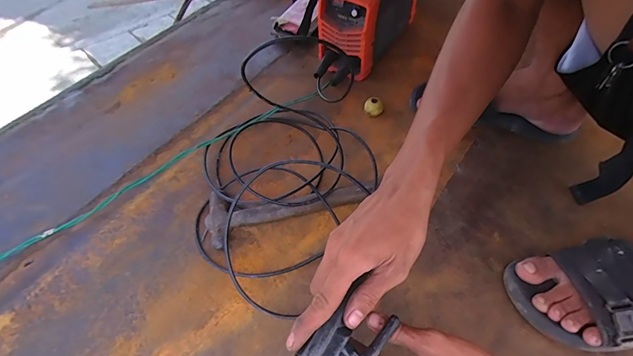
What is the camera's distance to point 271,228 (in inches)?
19.99

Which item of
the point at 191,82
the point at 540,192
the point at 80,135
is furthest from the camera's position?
the point at 191,82

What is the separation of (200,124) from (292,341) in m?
0.453

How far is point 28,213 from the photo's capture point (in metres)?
0.532

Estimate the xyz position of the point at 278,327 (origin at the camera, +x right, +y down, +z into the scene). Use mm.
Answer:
(-45, 177, 415)

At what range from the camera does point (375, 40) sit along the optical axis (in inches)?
25.73

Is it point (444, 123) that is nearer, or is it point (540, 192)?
point (444, 123)

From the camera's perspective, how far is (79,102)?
677 mm

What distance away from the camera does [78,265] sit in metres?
0.476

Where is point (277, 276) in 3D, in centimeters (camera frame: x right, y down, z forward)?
(-5.1, 12.9, 45.8)

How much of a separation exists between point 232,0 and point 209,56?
25.9cm

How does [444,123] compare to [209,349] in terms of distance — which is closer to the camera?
[444,123]

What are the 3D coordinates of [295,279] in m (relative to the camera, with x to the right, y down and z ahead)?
(-0.028, 0.132, 0.455)

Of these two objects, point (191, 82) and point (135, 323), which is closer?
point (135, 323)

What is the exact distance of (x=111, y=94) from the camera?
69.9cm

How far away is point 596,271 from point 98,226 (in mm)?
639

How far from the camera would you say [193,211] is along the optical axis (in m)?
0.528

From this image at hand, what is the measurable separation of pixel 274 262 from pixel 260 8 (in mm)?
692

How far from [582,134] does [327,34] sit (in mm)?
468

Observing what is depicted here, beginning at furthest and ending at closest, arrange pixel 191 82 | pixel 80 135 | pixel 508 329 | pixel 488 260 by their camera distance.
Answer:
1. pixel 191 82
2. pixel 80 135
3. pixel 488 260
4. pixel 508 329

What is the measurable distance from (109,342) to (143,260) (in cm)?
10.4

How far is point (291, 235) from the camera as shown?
497mm

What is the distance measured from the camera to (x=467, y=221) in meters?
0.494
